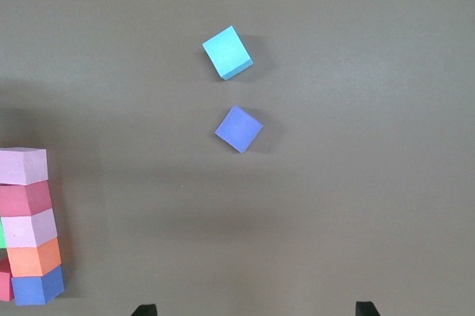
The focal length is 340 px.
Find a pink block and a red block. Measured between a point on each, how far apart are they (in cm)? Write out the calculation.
Pink block: at (23, 167), depth ≈ 60.4 cm
Red block: at (20, 200), depth ≈ 61.4 cm
Gap across the image ≈ 6.2 cm
Depth gap = 61.4 − 60.4 = 1.0 cm
Total distance = √(gap across the image² + depth gap²) = √(6.2² + 1.0²) = 6.3 cm
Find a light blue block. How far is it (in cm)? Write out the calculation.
Position in the image: (228, 54)
Edges: (212, 62), (243, 45)
Apparent size = √((243 − 212)² + (62 − 45)²) = 35 px
Real size ≈ 5.8 cm
Depth = focal length × real size / apparent size = 340 × 5.8 / 35 = 56.3 cm
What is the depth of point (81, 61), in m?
0.621
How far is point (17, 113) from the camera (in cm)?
64.5
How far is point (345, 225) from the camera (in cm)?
67.3
